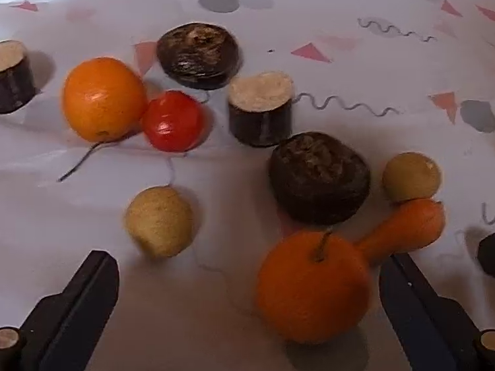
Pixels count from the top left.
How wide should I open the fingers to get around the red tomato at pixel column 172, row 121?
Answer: 2.8 cm.
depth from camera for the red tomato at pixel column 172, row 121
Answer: 17.9 cm.
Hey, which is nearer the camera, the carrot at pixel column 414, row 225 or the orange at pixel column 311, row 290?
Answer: The orange.
